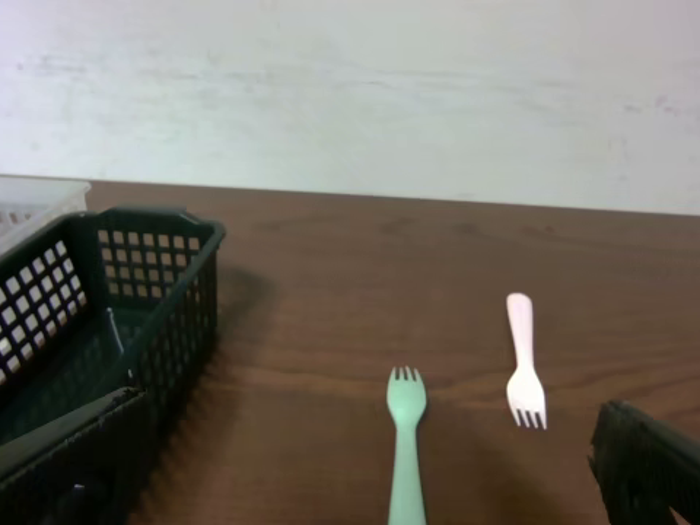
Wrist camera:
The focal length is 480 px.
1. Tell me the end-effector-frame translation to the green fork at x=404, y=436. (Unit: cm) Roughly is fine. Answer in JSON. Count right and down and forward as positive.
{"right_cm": 2, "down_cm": 15, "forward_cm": 15}
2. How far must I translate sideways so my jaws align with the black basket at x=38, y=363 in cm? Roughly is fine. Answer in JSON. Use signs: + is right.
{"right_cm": -23}
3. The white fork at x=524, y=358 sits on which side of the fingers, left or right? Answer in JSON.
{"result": "right"}
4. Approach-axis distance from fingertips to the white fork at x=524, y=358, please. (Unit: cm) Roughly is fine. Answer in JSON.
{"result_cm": 22}
